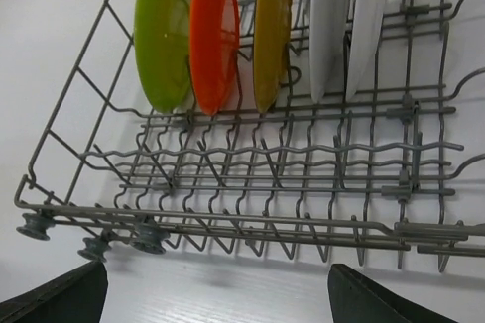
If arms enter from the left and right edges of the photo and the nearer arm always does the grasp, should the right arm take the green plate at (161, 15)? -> no
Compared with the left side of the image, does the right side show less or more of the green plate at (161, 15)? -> less
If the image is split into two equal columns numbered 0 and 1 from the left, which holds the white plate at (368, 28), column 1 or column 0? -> column 1
